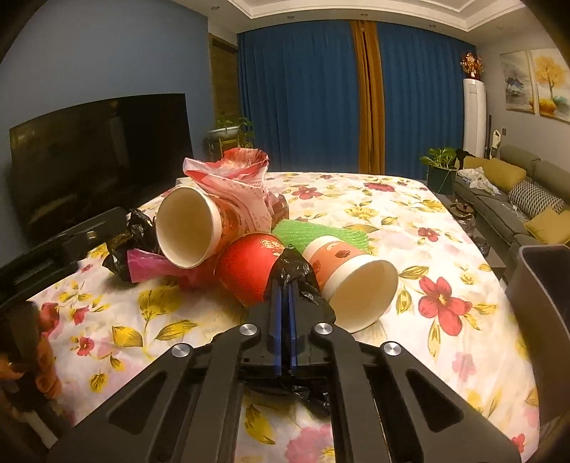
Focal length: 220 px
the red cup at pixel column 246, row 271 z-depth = 184 mm
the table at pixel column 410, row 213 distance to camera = 366 mm
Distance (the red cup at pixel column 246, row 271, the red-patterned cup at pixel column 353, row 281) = 88 mm
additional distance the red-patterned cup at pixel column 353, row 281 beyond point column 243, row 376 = 86 mm
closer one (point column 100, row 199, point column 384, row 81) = point column 100, row 199
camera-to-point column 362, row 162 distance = 2814 mm
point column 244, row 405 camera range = 122 mm
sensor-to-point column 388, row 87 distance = 2211 mm
